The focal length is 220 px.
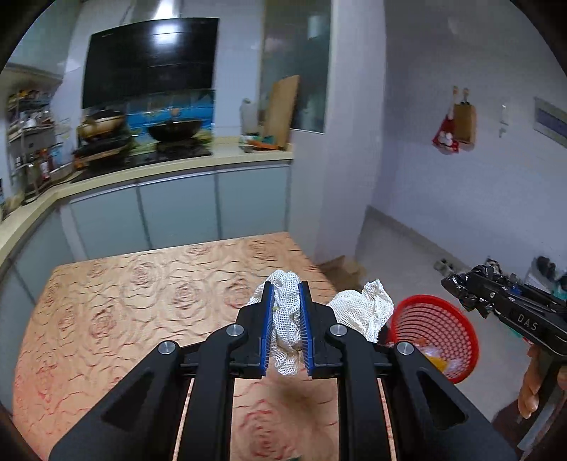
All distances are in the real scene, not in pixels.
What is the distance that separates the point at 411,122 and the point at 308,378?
86.81 inches

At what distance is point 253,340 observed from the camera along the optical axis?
0.071 meters

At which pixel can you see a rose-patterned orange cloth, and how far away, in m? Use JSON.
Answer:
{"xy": [141, 301], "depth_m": 0.309}

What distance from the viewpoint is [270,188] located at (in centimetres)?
107.6

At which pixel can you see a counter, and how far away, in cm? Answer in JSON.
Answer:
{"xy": [177, 167], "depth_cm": 80.8}

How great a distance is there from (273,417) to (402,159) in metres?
2.260

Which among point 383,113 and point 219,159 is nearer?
point 219,159

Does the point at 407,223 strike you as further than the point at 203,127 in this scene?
Yes

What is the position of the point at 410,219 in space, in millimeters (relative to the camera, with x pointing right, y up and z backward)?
(1282, 164, -1926)

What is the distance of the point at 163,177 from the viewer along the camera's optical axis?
799mm

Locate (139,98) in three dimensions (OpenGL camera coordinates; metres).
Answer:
(-0.878, 0.842, -0.920)

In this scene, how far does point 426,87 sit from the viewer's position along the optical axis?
1311 mm

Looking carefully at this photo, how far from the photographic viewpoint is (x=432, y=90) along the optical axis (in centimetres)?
127.9

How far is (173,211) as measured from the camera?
887 mm

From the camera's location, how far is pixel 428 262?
159.4 cm

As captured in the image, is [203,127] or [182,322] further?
[203,127]

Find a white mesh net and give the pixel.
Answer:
(287,319)

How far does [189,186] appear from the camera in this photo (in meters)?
0.875

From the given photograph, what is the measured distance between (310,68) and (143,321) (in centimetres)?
106.8

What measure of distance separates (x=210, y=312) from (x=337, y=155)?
2.545ft
